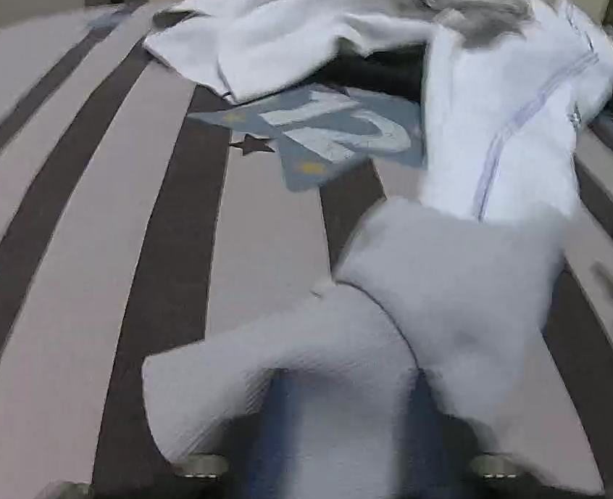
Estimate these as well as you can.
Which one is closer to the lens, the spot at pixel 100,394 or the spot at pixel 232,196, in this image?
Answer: The spot at pixel 100,394.
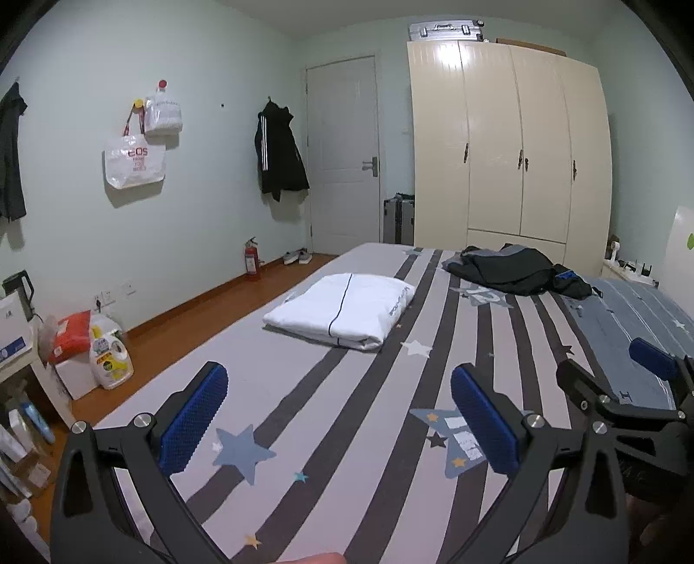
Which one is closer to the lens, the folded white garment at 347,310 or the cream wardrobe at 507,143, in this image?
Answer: The folded white garment.
